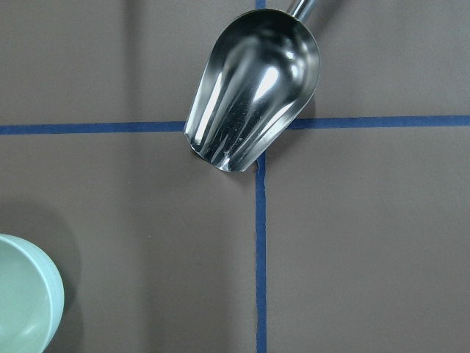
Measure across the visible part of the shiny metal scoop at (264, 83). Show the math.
Real size ≈ 9.5 cm
Edges: (207, 63), (308, 99)
Apparent size = √((308 − 207)² + (99 − 63)²) = 107 px
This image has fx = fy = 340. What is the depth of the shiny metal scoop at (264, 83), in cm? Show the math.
Depth = focal length × real size / apparent size = 340 × 9.5 / 107 = 30.2 cm
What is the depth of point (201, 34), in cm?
33.8
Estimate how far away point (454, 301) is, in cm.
31.8
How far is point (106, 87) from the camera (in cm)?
34.7
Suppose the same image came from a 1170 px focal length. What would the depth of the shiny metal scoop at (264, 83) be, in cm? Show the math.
Depth = focal length × real size / apparent size = 1170 × 9.5 / 107 = 103.9 cm
